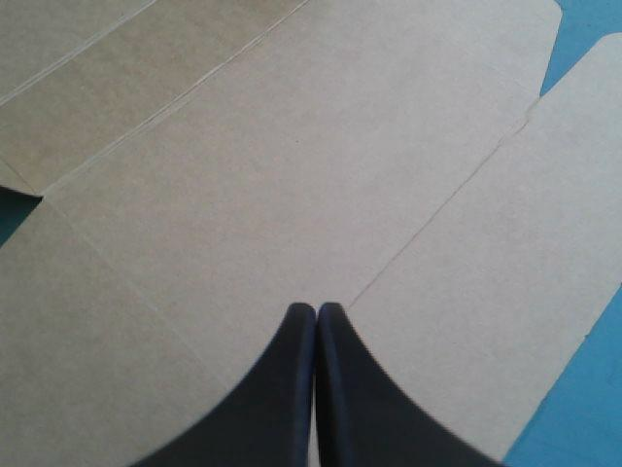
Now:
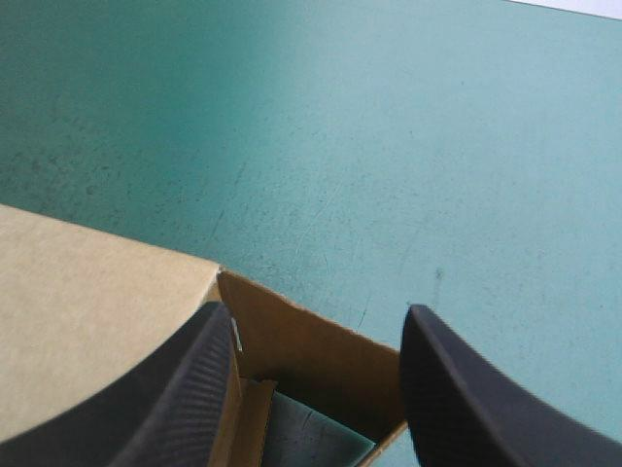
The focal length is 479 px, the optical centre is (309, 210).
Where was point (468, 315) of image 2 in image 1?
[607, 110]
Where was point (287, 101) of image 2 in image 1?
out of view
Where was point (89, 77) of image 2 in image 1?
out of view
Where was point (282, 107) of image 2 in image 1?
out of view
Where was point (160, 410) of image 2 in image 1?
on the gripper
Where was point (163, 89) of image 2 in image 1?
out of view
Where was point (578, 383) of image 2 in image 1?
out of view
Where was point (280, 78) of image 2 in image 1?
out of view
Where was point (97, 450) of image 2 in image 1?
on the gripper
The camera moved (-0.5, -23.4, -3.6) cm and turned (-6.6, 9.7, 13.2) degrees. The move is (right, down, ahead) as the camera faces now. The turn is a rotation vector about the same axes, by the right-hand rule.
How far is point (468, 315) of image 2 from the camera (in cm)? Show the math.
Same point in image 1: (607, 110)
Lens distortion: small
Corrected for the turn = (607, 110) rotated by (6.6, -9.7, -13.2) degrees = (479, 7)
Shift in y = 7 - 315 = -308 px
Pixels from centre = 7 - 210 = -203 px
Depth = (focal length · move down - pixels from centre · move ahead) / shift = (479 · (-23.4) - (-203) · (-3.6)) / (-308) = (-11208.6 - 730.8) / (-308) = -11939.4 / (-308) = 38.8 cm
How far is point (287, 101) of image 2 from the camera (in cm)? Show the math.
Same point in image 1: out of view, so can't triangulate
Depth ≈ 48.0 cm
